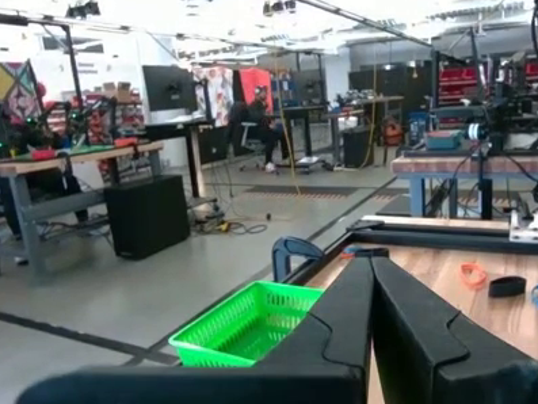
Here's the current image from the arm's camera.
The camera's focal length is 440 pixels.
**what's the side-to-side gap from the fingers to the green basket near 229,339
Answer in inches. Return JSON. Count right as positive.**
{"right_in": -5.0}

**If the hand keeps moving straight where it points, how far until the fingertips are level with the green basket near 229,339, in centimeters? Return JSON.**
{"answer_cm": 31.5}

